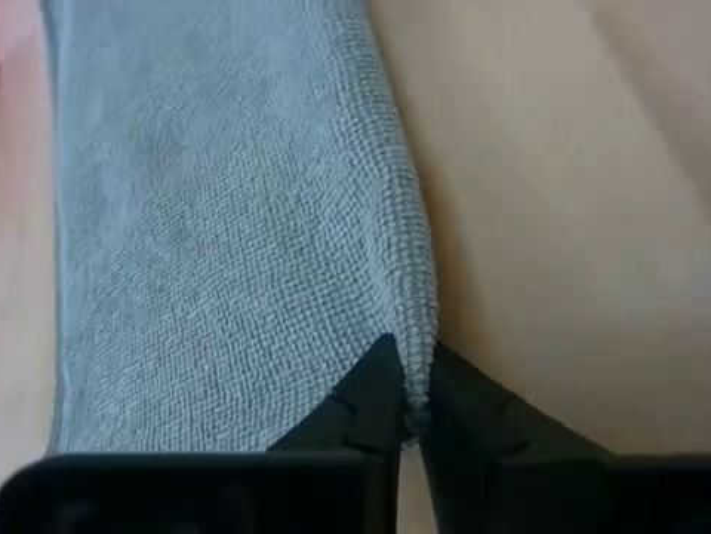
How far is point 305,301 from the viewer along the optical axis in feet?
0.411

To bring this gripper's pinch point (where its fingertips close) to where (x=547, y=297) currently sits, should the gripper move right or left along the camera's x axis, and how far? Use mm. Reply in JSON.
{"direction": "right", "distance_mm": 30}

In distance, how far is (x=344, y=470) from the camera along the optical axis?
0.112ft

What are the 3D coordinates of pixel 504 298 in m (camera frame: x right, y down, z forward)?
(0.034, 0.007, 0.108)

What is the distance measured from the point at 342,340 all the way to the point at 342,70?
2.94 inches

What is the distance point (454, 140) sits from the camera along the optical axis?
12.2cm

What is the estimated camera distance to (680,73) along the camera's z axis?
0.323ft

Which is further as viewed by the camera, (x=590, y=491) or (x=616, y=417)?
(x=616, y=417)

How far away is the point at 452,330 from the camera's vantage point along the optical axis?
11.3cm

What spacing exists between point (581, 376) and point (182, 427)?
0.353 feet

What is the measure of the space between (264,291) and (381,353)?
0.051 meters

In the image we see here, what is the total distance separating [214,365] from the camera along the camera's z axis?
0.451 ft

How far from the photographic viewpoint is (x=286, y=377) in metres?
0.124

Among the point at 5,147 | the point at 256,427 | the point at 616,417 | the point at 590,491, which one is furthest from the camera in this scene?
the point at 5,147

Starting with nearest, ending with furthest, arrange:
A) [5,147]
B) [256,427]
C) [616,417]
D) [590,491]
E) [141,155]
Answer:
[590,491], [616,417], [256,427], [141,155], [5,147]

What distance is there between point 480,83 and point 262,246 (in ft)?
0.239

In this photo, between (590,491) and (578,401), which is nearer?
(590,491)

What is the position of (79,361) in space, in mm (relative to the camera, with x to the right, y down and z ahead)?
(-99, 34, 172)

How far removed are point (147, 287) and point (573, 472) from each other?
15.0cm

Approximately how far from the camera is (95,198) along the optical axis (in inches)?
7.35

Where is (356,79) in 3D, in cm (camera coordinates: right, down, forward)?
(0.0, -5.1, 13.1)

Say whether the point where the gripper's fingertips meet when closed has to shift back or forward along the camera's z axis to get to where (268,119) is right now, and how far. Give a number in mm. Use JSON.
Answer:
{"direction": "forward", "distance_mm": 38}

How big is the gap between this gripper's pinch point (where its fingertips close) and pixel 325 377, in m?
0.022

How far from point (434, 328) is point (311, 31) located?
9.9cm

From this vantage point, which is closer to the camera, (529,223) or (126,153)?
(529,223)

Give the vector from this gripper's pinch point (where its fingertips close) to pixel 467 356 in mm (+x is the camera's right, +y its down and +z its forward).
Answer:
(14, 1, 1)

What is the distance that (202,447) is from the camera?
134 mm
